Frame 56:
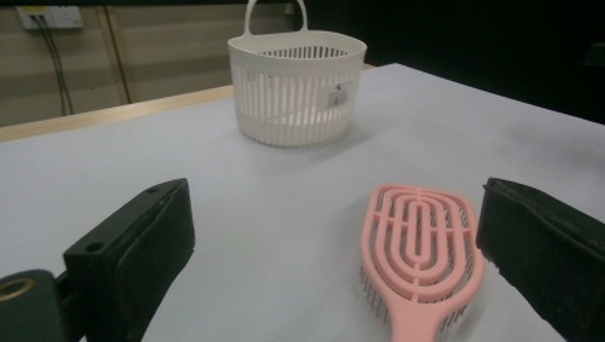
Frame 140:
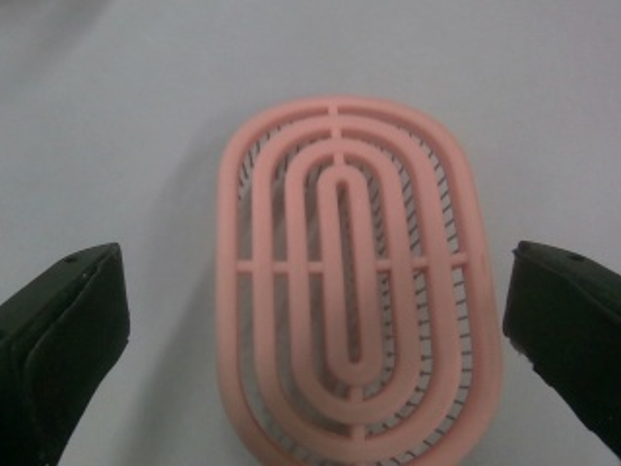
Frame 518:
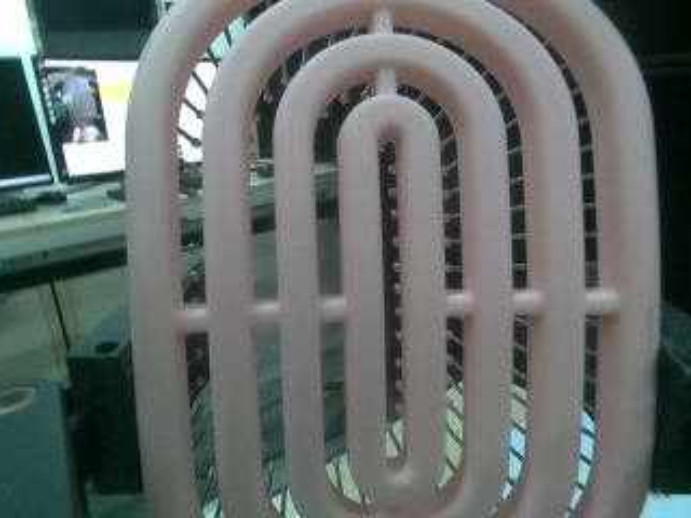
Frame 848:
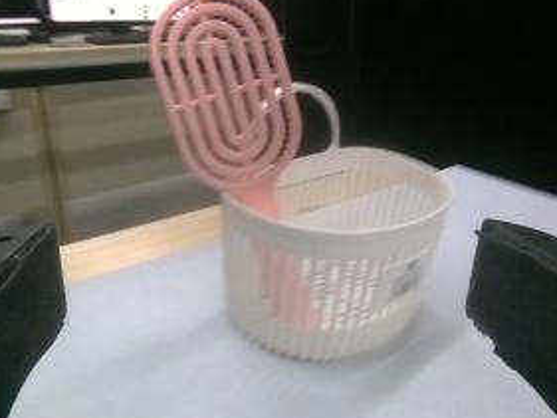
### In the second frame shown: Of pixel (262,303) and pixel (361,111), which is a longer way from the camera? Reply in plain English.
Of pixel (262,303) and pixel (361,111), the one farther from the camera is pixel (361,111).

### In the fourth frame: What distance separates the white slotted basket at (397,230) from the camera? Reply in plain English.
The depth at the white slotted basket at (397,230) is 24.3 cm.

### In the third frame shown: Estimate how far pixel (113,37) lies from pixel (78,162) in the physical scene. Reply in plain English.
Measured point to point, pixel (78,162) and pixel (113,37) are 249.3 cm apart.

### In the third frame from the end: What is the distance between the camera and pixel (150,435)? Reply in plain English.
Measured from the camera, pixel (150,435) is 12.9 cm away.

